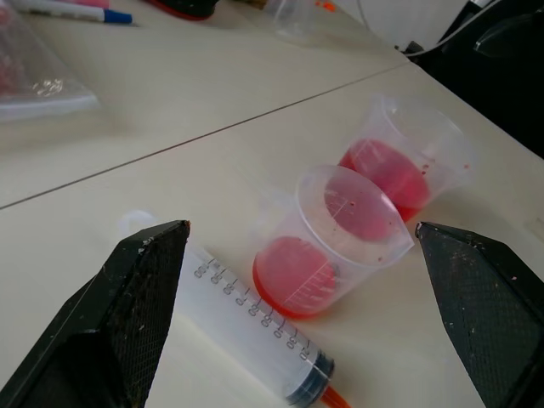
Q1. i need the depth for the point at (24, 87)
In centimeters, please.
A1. approximately 25.9 centimeters

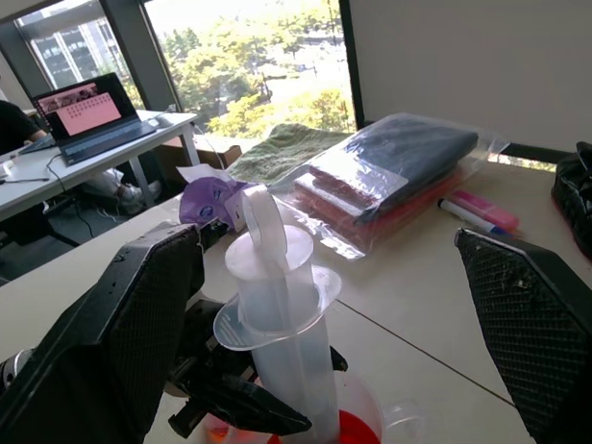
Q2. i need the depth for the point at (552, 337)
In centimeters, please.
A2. approximately 6.5 centimeters

